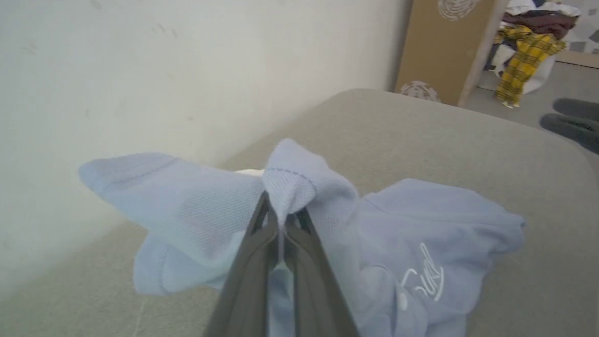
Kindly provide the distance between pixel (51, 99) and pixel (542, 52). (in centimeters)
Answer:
181.4 cm
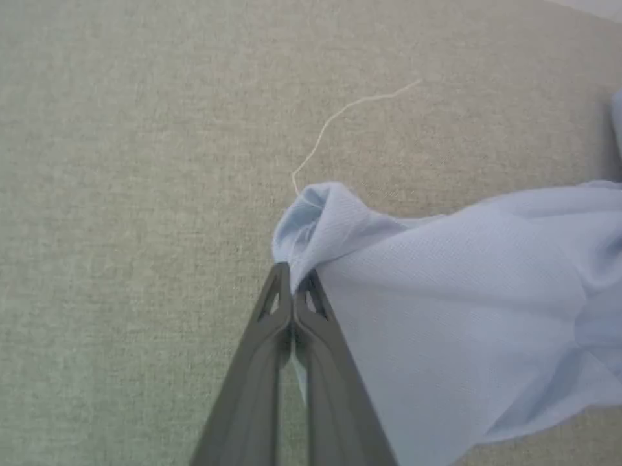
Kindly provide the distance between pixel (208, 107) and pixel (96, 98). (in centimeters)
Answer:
5.8 cm
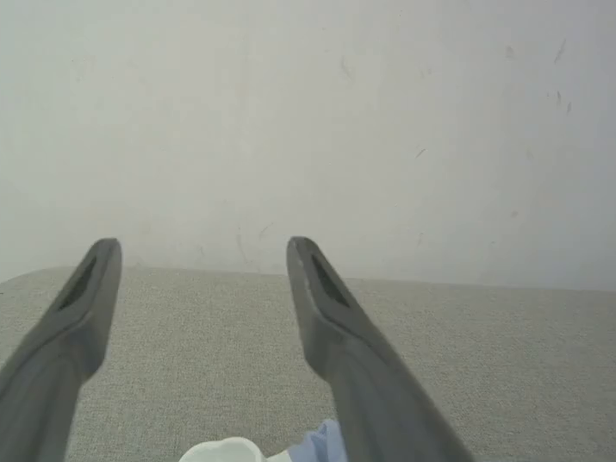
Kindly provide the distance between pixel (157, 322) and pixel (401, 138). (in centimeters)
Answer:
39.6 cm
